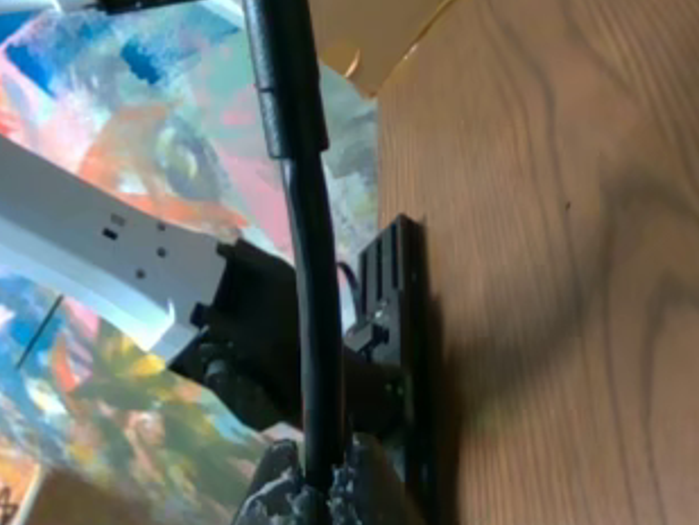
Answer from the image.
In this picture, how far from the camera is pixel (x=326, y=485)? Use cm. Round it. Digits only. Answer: 9
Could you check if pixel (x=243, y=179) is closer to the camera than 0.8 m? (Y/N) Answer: N
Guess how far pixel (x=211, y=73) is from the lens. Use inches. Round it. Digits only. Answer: 38
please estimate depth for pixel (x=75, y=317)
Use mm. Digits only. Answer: 1269
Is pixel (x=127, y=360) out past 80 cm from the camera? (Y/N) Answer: Y
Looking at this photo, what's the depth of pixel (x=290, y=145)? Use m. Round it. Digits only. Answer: 0.09
